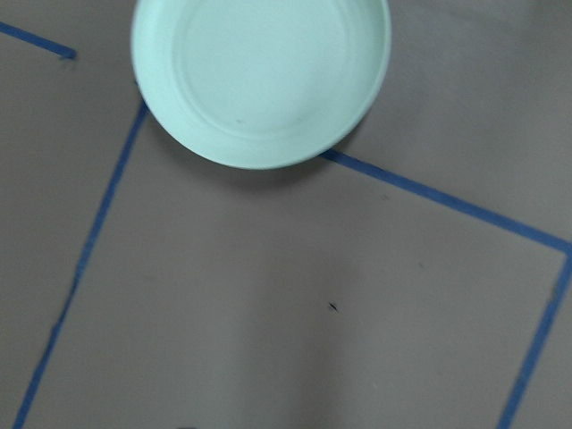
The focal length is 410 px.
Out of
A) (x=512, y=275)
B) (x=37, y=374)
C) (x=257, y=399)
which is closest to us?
(x=512, y=275)

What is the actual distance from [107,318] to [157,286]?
6.0 cm

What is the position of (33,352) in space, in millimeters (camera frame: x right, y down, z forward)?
(-253, 139, 410)

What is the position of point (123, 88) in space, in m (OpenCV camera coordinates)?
(-0.162, -0.124, 0.410)

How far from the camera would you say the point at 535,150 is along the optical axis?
0.353 m

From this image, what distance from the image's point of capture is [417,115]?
368 mm

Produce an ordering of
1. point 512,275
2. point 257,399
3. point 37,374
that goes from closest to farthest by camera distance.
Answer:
point 512,275 < point 257,399 < point 37,374

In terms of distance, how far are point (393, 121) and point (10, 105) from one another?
1.273 feet

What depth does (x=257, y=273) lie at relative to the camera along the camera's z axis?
38.3cm

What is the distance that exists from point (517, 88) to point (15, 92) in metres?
0.487

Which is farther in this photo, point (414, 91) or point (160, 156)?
point (160, 156)

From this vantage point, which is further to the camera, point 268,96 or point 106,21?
point 106,21

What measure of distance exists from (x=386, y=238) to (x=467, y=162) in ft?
0.316

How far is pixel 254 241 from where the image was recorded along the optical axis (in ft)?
1.260

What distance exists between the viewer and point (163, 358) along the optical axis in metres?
0.392

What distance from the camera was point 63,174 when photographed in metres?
0.415

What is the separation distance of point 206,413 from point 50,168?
28.6 centimetres

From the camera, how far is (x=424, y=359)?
0.359 metres

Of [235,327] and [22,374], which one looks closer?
[235,327]

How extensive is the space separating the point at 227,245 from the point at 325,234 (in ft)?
0.304

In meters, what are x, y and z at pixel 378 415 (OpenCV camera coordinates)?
(0.080, 0.177, 0.363)

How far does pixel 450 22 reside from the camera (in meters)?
0.368

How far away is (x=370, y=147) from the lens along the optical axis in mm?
371
